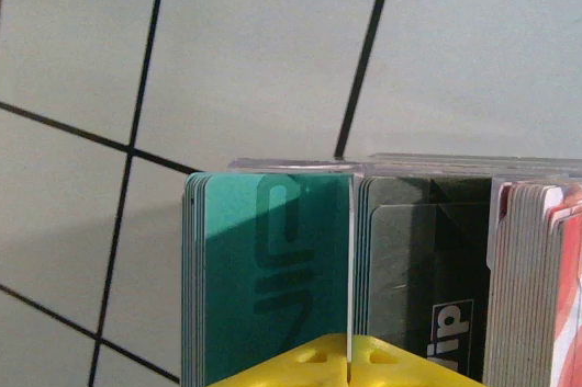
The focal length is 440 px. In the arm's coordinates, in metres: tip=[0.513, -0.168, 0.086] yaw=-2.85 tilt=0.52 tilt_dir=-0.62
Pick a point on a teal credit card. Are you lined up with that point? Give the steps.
Teal credit card: pixel (276, 227)
Going straight down, the gripper lands at: (361, 339)
Offset right in the picture ~ -0.020 m
Offset up in the picture ~ 0.027 m
Picture right, in the arm's axes = (cos(yaw), sin(yaw)) = (cos(-2.85), sin(-2.85)) = (-0.958, -0.287)
Picture up, in the arm's axes = (-sin(yaw), cos(yaw)) = (0.287, -0.958)
Move = offset right * picture right + offset up * picture up = -0.020 * (-0.958, -0.287) + 0.027 * (0.287, -0.958) = (0.027, -0.020) m
Target = tip + move = (0.513, -0.168) + (0.027, -0.020) = (0.540, -0.188) m
Length of the move = sqrt(0.027**2 + (-0.020)**2) = 0.034 m
Lined up (within 0.02 m)? 0.034 >= 0.02, so no
